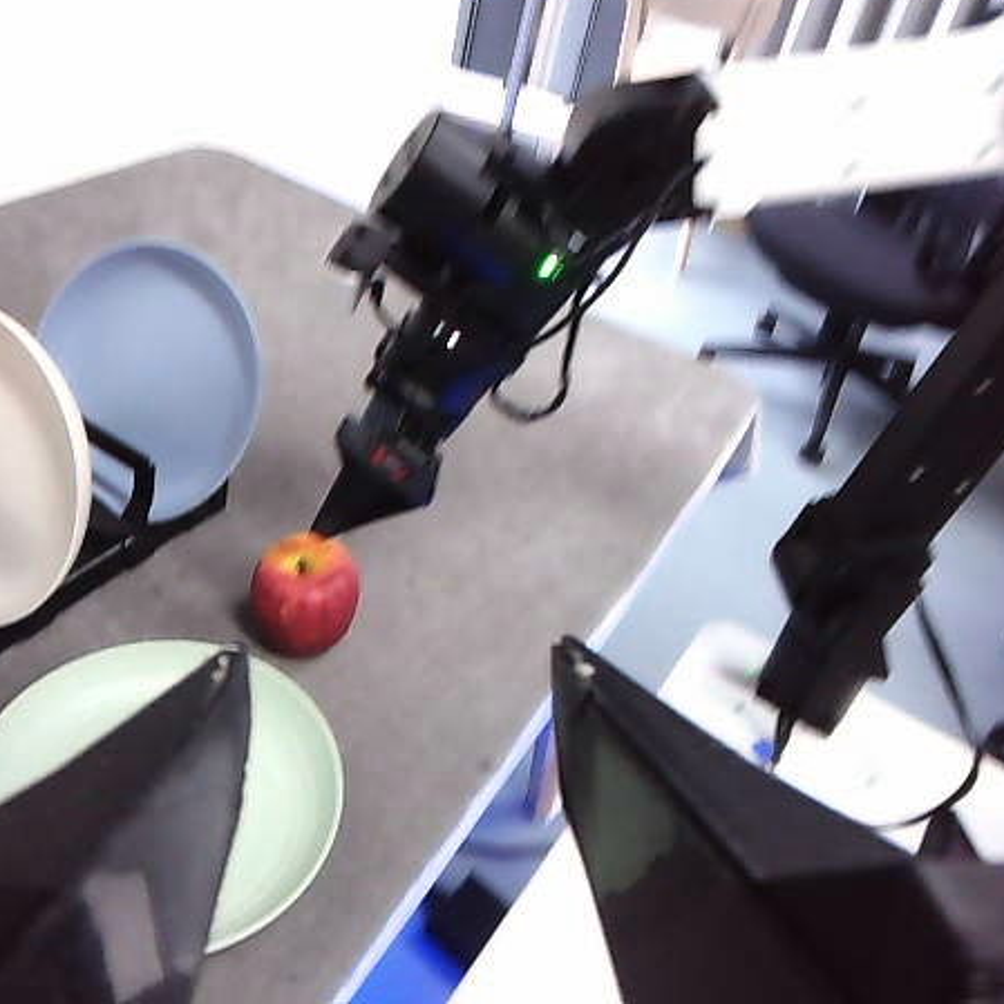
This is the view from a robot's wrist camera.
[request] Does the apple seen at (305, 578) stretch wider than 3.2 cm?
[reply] yes
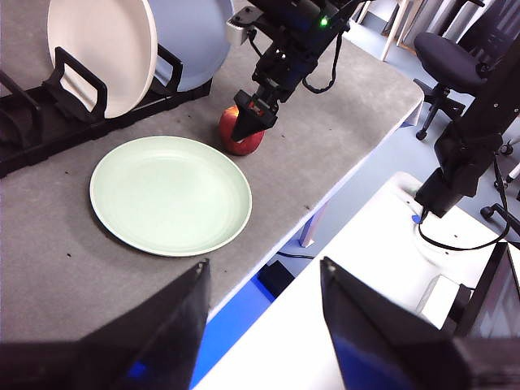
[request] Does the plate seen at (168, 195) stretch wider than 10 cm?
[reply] yes
